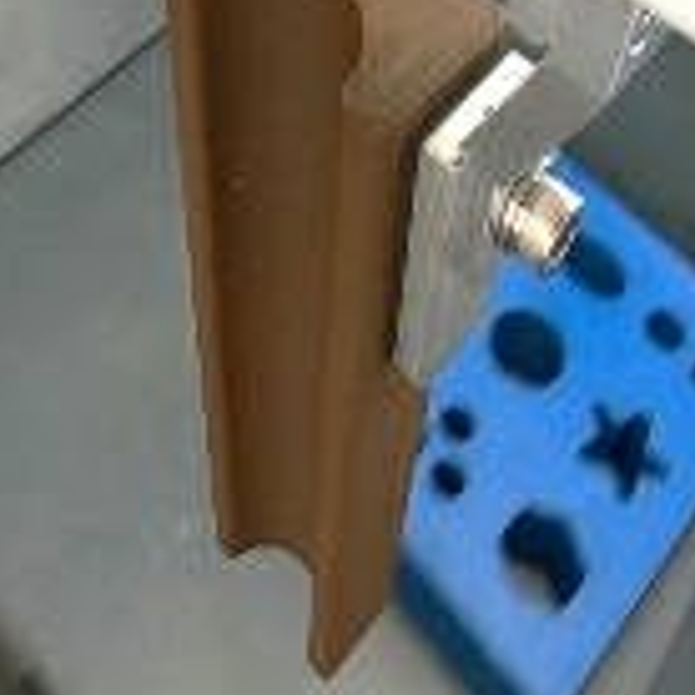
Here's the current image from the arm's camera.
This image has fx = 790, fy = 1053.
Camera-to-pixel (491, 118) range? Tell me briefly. Pixel (491, 118) has a depth from the camera of 4.2 inches.
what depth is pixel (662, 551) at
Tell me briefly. The z-distance from the camera to pixel (662, 551) is 15.8 inches.
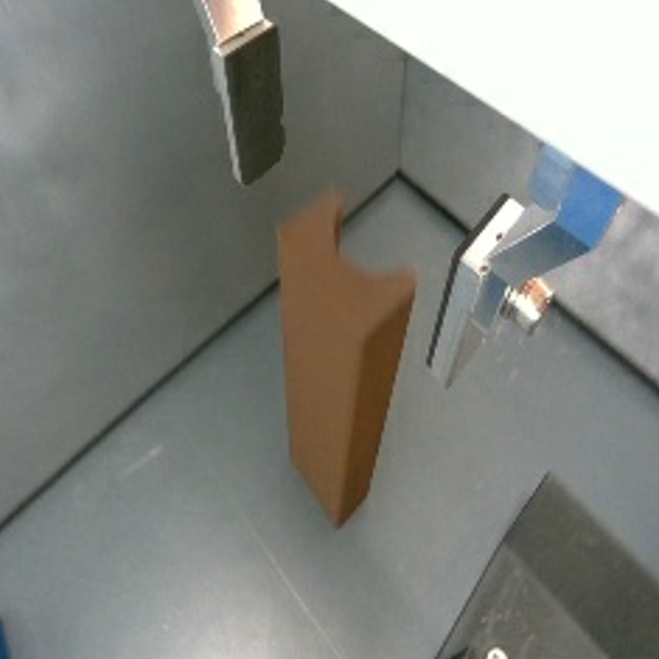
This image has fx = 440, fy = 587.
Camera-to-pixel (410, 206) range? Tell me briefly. Pixel (410, 206) has a depth from the camera of 15.5 inches.
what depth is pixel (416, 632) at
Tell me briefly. The z-distance from the camera to pixel (416, 632) is 9.4 inches.
